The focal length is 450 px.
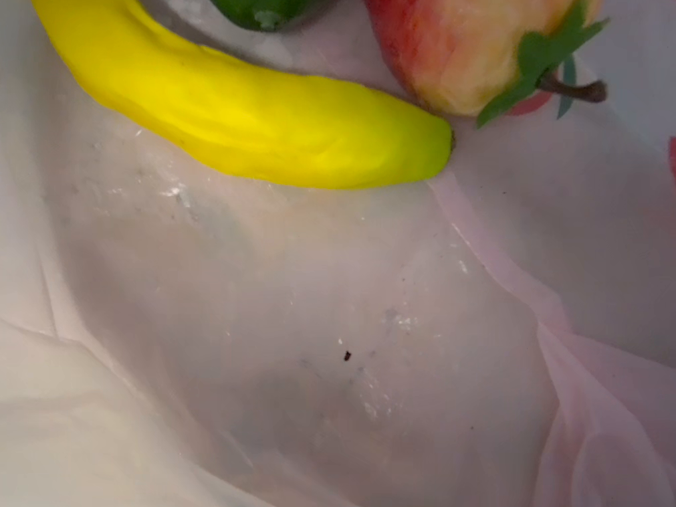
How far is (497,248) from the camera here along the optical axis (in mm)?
182

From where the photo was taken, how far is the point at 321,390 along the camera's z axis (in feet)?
0.547

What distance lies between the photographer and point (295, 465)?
16.3 cm

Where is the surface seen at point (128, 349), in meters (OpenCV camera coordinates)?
(-0.079, 0.034, 0.156)

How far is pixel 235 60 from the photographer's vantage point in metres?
0.159

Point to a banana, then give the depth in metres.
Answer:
(226, 105), 0.153 metres

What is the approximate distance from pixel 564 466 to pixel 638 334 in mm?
52

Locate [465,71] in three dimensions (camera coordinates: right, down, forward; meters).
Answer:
(0.036, -0.050, 0.156)

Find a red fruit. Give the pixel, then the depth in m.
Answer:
[483,1], 0.147 m

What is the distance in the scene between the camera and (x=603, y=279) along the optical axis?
188mm

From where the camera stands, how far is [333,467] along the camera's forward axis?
16.5 cm

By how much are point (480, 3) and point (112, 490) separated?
193 mm

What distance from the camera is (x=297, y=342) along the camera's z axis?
0.167 m

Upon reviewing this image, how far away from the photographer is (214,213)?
0.165m

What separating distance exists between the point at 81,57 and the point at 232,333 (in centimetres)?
10.5

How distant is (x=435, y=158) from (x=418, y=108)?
0.017 meters
